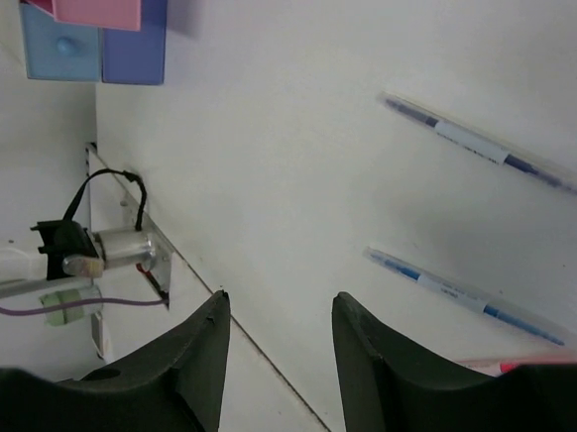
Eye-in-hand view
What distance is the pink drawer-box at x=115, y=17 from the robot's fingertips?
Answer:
36.1 centimeters
